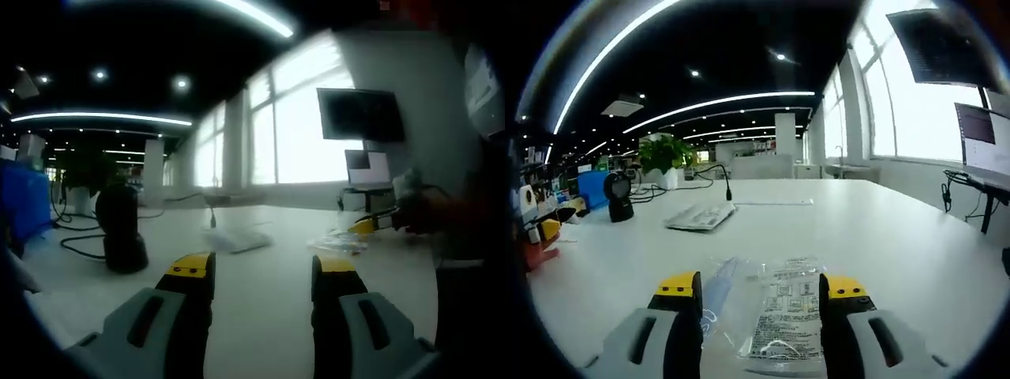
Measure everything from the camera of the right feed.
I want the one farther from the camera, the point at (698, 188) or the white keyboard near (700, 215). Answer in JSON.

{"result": "point at (698, 188)"}

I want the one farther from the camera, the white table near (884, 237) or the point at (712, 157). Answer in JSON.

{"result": "point at (712, 157)"}

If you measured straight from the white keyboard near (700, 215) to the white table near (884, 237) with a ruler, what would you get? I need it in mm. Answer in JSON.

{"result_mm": 372}

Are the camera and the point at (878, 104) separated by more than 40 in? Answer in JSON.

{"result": true}

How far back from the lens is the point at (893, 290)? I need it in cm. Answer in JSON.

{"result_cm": 12.2}

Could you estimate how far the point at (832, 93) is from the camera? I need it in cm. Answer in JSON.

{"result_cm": 285.0}

